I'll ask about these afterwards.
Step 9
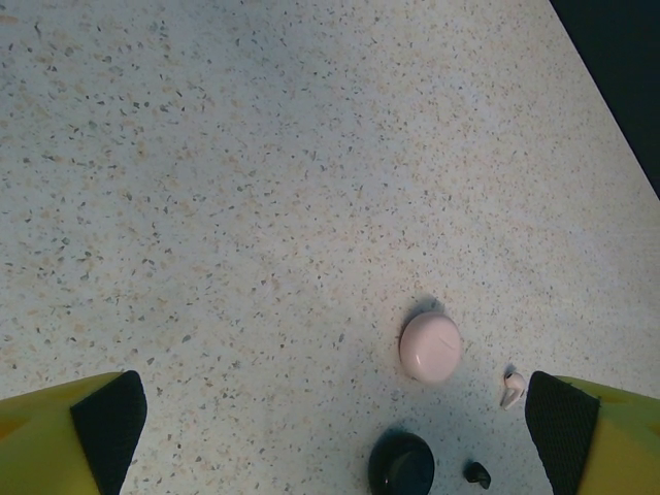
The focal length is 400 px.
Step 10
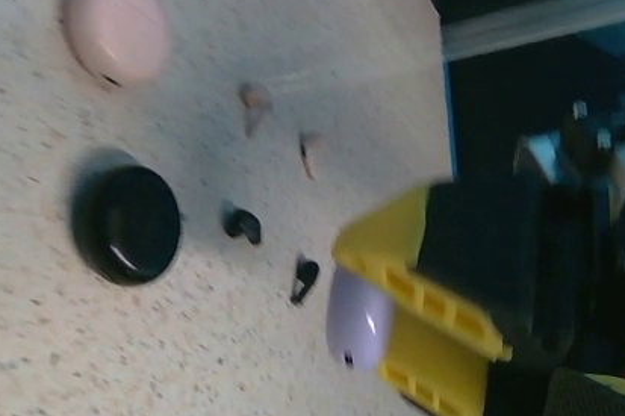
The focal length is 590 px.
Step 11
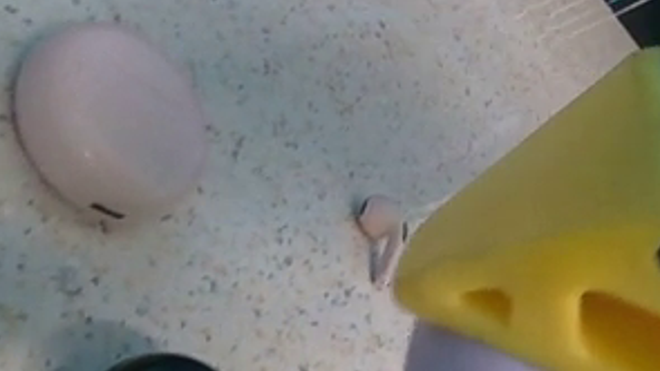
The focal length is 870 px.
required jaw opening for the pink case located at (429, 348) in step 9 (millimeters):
48
